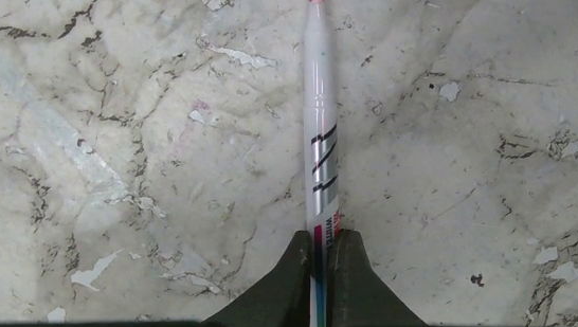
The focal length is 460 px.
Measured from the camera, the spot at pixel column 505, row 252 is 147 millimeters away.
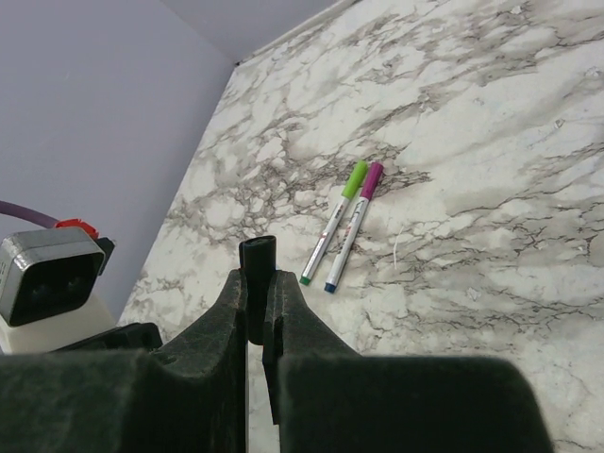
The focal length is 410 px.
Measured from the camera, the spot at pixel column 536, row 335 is 260 millimeters away.
